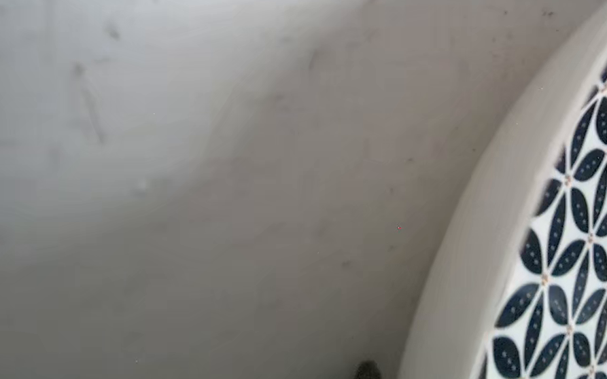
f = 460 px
> Give me the depth of the spot at pixel (211,73). [m]
0.067 meters.
> How far off is the spot at pixel (249,343) from whoever took this picture (m)?
0.085 meters.
> Depth reading at the spot at pixel (571,200) (m)?
0.120 meters.
> The spot at pixel (361,49) closer than 0.1 meters to the lens? (Y/N)
Y.
> Report the depth value at the spot at pixel (238,377). [m]
0.086 meters.
